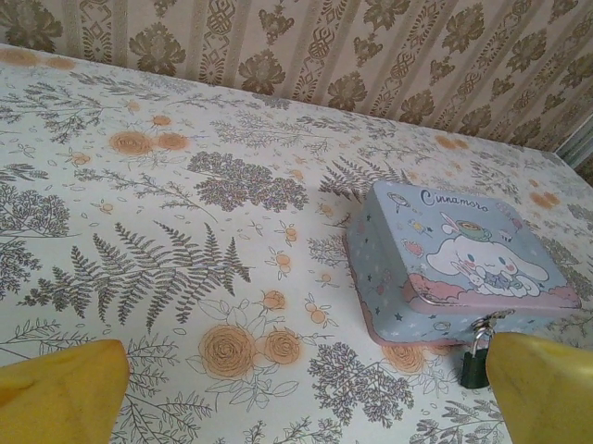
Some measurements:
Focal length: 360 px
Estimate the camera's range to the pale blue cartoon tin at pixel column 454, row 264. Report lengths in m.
approximately 0.286 metres
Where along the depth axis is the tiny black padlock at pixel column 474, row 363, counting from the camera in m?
approximately 0.289 metres
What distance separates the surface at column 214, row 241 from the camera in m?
approximately 0.319 metres
